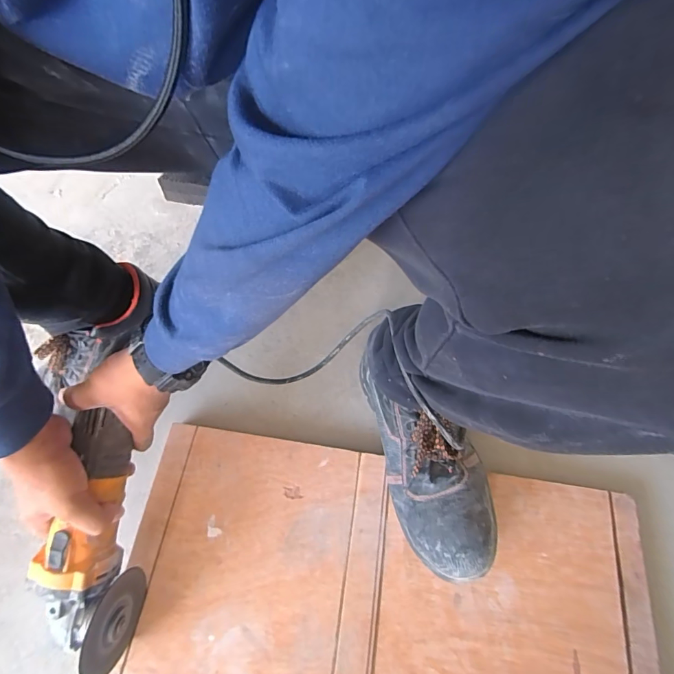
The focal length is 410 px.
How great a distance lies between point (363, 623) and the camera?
426mm

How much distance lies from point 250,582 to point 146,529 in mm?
136

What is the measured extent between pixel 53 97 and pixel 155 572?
1.499 feet

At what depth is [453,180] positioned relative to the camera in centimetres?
16.3

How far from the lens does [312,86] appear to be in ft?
0.478

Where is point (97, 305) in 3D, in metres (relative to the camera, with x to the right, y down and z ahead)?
(-0.255, -0.033, 0.426)

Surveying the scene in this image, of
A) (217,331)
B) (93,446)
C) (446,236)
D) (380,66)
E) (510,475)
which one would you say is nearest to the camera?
(380,66)

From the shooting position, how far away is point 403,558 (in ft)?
1.486

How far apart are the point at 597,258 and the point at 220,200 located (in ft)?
0.579

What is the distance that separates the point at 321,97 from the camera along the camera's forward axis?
0.147 m

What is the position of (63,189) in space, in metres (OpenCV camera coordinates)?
(-0.491, -0.262, 0.719)

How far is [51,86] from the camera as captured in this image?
265 mm

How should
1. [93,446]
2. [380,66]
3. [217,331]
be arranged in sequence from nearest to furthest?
1. [380,66]
2. [217,331]
3. [93,446]

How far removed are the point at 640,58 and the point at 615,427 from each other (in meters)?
0.131

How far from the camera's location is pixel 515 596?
1.430ft

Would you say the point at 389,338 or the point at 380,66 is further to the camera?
the point at 389,338

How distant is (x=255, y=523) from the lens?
0.463m

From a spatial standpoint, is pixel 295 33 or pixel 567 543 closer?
pixel 295 33

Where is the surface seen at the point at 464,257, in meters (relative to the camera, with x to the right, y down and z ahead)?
(0.051, -0.032, 0.166)

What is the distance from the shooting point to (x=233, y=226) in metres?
0.211

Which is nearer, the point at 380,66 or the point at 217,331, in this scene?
the point at 380,66

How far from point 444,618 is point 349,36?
506 mm

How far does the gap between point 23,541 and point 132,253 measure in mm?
431
